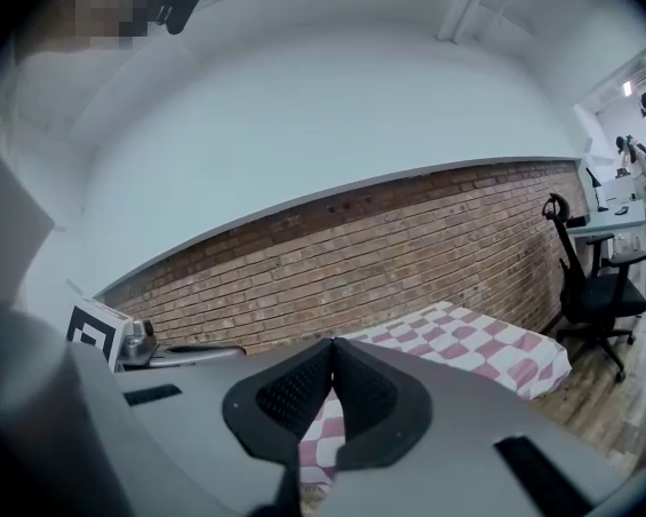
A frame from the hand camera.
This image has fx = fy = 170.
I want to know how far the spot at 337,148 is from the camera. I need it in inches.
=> 27.9 in.
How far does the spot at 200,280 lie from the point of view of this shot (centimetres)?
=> 89.9 cm.
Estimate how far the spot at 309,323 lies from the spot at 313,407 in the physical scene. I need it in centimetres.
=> 79.0 cm.
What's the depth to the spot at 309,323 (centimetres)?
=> 83.5 cm.
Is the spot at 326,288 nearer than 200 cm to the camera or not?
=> Yes.
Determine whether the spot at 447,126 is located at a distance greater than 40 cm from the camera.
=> Yes.
